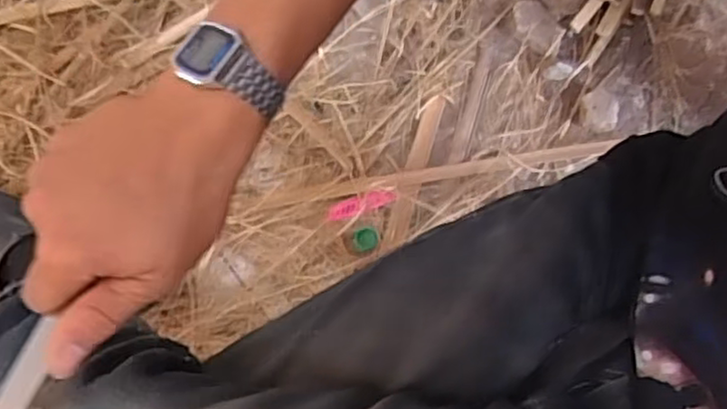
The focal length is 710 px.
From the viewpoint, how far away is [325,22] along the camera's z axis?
36.1cm

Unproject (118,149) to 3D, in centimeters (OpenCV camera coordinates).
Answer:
(-11.7, -2.6, 34.0)

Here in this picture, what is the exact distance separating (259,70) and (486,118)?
0.649 metres

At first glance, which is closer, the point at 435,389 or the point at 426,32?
the point at 435,389

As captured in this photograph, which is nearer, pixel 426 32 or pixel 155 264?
pixel 155 264

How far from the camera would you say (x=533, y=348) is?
0.480 meters

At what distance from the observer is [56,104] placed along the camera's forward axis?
35.47 inches

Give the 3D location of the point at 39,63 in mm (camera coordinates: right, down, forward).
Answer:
(-430, -187, 943)

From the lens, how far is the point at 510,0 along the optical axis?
3.261 ft

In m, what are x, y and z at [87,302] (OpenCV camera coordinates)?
(-0.129, 0.046, 0.331)

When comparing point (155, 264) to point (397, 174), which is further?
point (397, 174)

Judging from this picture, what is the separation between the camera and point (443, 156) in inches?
36.60

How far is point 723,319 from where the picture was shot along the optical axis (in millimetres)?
422

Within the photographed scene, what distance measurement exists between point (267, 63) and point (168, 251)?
0.102 m

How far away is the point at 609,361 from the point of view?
19.50 inches

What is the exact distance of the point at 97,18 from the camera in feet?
3.126

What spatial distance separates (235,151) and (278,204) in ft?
1.832

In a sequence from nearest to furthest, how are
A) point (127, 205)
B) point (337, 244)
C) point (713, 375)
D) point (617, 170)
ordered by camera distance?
point (127, 205)
point (713, 375)
point (617, 170)
point (337, 244)

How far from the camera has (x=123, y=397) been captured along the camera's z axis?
13.26 inches

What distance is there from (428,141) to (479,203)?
0.106 m

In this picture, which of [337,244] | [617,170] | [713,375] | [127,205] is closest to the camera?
[127,205]

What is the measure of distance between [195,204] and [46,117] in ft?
2.092

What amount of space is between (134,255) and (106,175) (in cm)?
4.0
